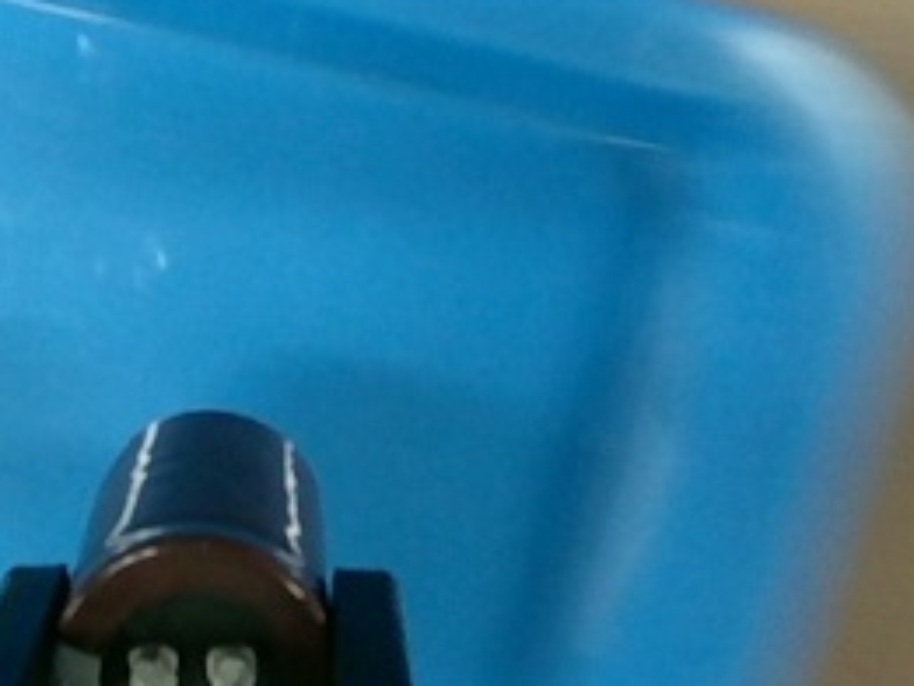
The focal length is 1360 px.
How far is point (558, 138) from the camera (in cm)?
22.1
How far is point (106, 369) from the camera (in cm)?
22.2
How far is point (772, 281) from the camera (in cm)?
21.7
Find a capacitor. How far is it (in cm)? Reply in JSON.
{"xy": [190, 610], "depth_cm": 14.0}
